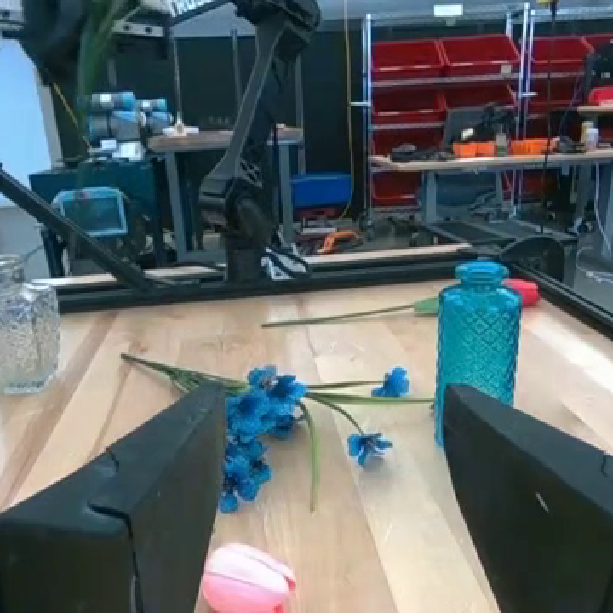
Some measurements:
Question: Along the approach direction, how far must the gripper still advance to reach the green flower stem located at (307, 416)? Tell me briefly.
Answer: About 29.0cm.

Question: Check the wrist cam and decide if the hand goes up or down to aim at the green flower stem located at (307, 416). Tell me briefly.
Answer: It's down.

